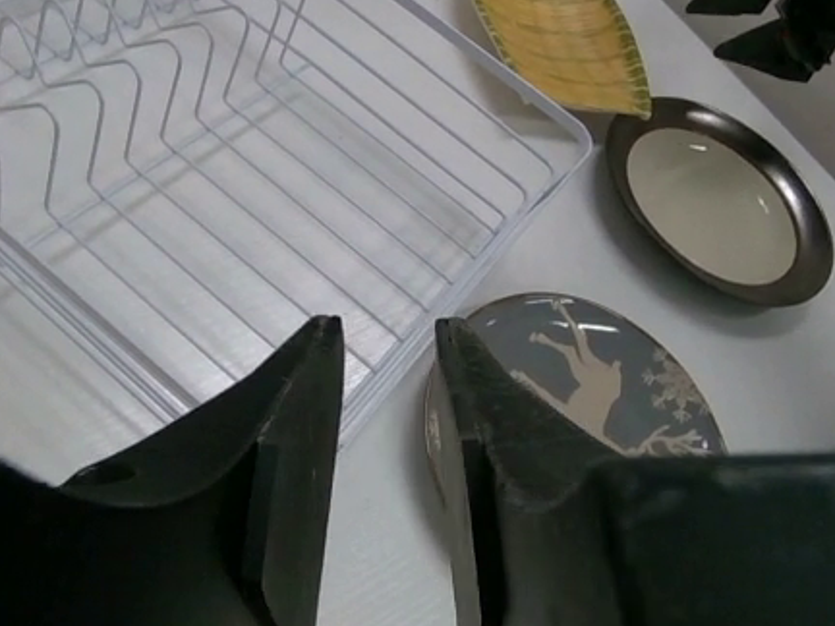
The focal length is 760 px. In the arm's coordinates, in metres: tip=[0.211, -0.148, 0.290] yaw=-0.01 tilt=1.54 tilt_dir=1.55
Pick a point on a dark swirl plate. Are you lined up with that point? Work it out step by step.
Dark swirl plate: at (623, 381)
Where the gripper would land if lowered vertically: (220, 616)
Gap right in the image: about 0.243 m
Gap up in the image: about 0.158 m
Image right, in the arm's axes = (cos(yaw), sin(yaw)) = (cos(-0.01), sin(-0.01)) = (1.000, -0.010)
Image up, in the arm's axes = (-sin(yaw), cos(yaw)) = (0.010, 1.000)
Move = gap right * image right + gap up * image up = 0.243 * (1.000, -0.010) + 0.158 * (0.010, 1.000) = (0.245, 0.156) m
Goal = tip + move = (0.211, -0.148) + (0.245, 0.156) = (0.456, 0.008) m
Distance to move = sqrt(0.245^2 + 0.156^2) = 0.290 m
Lined up (within 0.02 m)? 0.290 >= 0.02, so no
